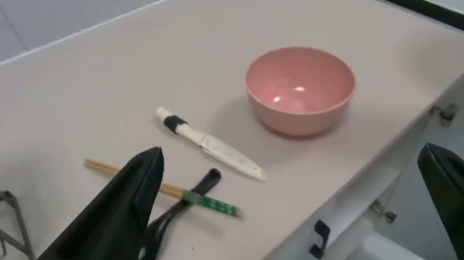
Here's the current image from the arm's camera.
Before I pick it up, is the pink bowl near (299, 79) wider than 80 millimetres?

Yes.

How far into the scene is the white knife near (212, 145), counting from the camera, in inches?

About 18.3 inches.

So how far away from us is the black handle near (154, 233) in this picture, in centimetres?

About 36.4 centimetres.

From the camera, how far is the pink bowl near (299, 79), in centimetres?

About 52.9 centimetres.

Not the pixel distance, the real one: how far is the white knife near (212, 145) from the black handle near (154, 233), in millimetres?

About 152 millimetres.

